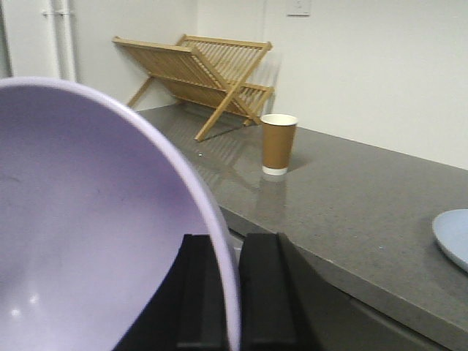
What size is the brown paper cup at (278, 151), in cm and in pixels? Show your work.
True size ≈ 14.8 cm
Endpoints: (278, 114), (278, 175)
Size in pixels = 175 − 114 = 61 px
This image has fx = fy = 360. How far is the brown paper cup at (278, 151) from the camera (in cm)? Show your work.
Distance = focal length × true size ÷ size in pixels = 360 × 14.8 ÷ 61 = 87.3 cm
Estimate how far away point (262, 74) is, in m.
1.321
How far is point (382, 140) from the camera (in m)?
1.078
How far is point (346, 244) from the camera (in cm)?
61.4
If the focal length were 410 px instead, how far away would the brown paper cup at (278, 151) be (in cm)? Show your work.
Distance = focal length × true size ÷ size in pixels = 410 × 14.8 ÷ 61 = 99.5 cm
